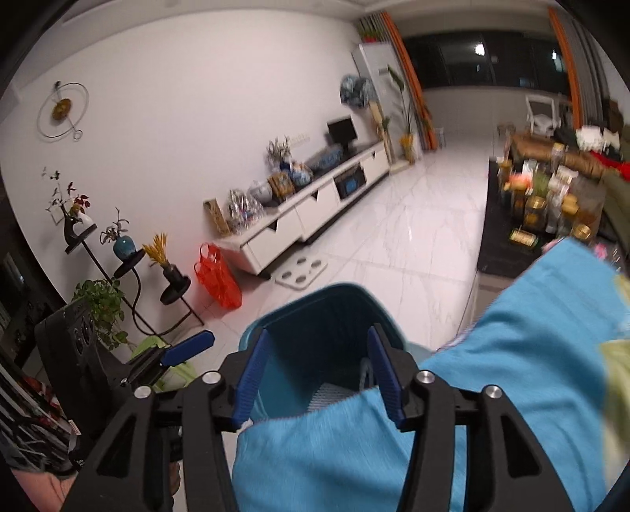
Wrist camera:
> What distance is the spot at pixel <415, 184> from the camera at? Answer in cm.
Roughly 212.5 centimetres
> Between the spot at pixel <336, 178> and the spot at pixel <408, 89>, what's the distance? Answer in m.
Roughly 1.936 metres
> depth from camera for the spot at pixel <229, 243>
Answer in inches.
Roughly 58.6 inches
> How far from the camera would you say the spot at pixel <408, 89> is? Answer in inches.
Roughly 90.7 inches
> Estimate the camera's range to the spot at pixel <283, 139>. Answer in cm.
Roughly 177.6 centimetres
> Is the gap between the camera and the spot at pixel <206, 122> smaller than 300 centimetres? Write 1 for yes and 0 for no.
1
